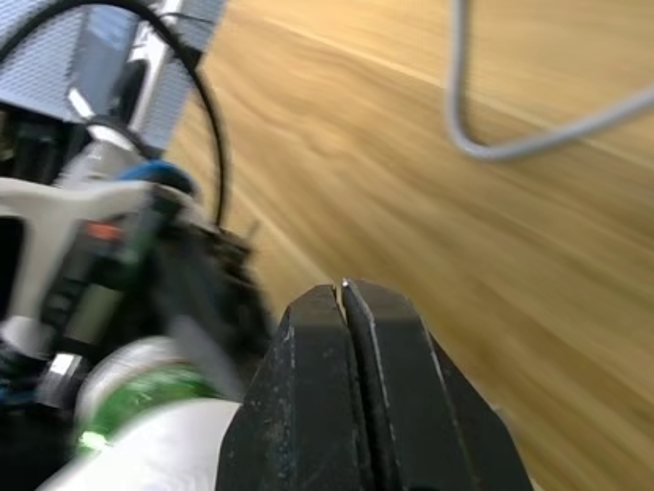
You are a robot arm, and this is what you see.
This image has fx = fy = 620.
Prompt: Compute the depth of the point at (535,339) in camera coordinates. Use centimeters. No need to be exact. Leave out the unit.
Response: 29

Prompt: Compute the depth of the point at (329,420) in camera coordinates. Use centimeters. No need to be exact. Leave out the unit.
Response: 6

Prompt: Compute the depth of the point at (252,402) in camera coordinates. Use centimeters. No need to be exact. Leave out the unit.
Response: 7

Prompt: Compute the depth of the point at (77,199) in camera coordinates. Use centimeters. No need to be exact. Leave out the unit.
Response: 20

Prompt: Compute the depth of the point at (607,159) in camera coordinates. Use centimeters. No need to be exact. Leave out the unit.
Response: 28

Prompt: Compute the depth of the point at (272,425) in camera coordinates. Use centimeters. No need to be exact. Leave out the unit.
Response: 6

